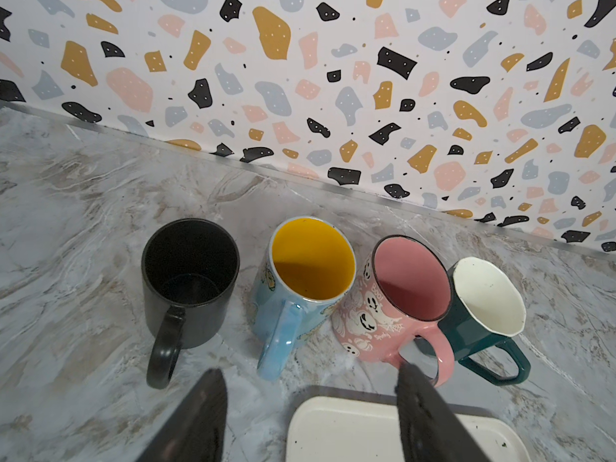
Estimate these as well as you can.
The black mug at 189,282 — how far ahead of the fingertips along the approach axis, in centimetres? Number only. 22.9
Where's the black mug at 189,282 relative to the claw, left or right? left
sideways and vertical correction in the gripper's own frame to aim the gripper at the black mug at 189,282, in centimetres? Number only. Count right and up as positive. (-13.3, -15.5)
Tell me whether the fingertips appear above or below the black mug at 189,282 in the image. below
